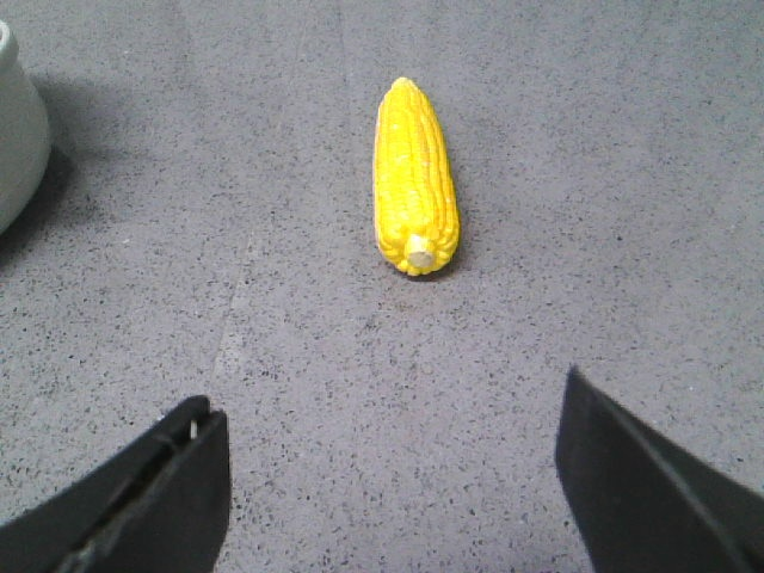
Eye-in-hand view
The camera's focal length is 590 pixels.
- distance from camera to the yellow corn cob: 0.337 meters
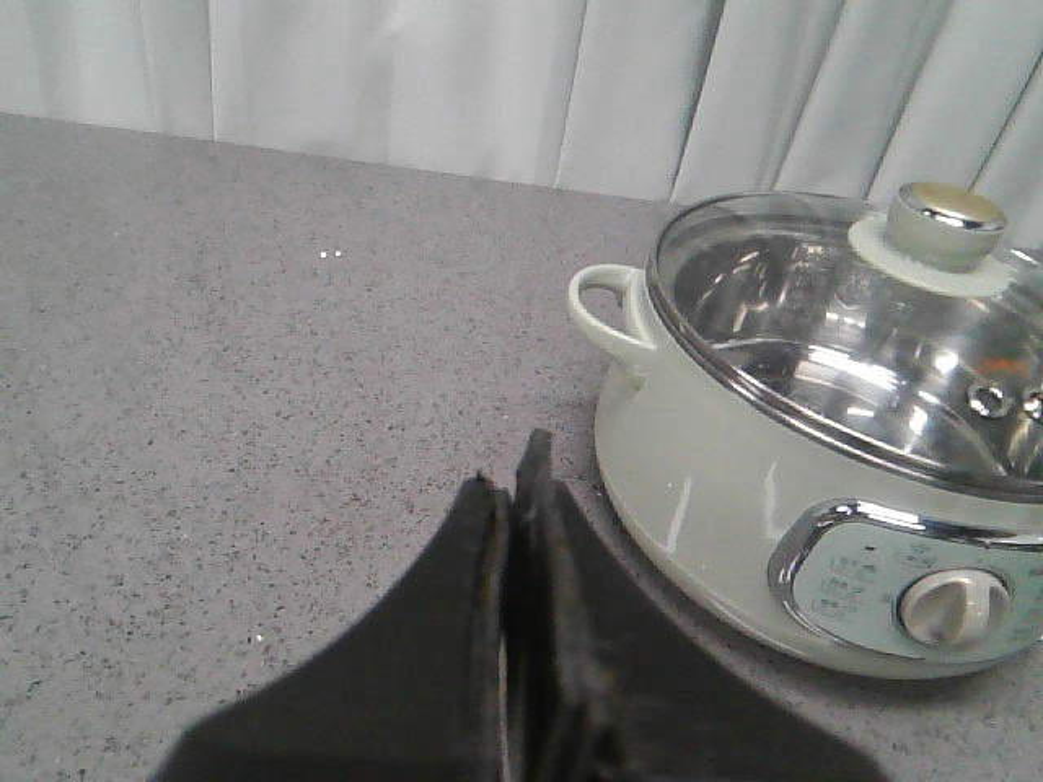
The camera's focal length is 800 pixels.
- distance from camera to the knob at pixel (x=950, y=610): 0.307 meters
